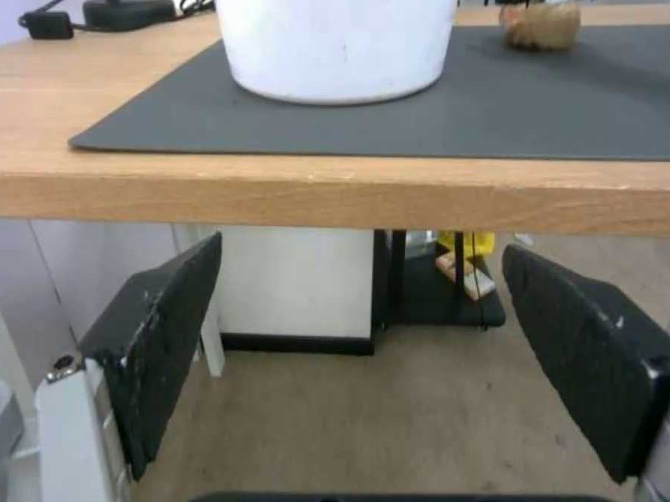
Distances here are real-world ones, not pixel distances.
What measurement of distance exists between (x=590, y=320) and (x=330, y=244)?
3.130 feet

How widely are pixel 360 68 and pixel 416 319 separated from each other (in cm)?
100.6

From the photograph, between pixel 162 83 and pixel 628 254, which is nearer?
pixel 162 83

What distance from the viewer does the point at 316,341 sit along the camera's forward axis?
116.6 cm

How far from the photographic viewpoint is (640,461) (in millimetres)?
84

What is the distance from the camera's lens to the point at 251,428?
993mm

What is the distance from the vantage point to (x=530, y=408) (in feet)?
3.368

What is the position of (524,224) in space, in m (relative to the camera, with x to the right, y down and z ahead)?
(0.107, -0.011, 0.207)

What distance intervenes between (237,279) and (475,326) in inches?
30.38

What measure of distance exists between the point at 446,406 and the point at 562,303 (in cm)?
101.7

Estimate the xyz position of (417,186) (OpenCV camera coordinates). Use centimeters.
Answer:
(4.6, -2.7, 20.5)

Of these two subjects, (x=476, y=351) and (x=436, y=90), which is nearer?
(x=436, y=90)

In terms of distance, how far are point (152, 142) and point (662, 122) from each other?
353 millimetres

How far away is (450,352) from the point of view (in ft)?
3.852

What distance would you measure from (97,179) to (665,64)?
0.524m

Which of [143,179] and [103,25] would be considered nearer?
[143,179]

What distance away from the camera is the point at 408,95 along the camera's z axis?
0.991ft

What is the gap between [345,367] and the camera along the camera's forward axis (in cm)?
113.6

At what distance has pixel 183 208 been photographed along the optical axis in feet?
0.718

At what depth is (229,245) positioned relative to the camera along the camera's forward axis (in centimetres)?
106.8

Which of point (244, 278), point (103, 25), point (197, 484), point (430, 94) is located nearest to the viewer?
point (430, 94)

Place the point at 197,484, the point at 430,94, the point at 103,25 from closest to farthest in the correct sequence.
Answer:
the point at 430,94 < the point at 103,25 < the point at 197,484

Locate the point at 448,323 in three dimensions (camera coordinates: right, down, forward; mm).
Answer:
(372, 180, 1208)
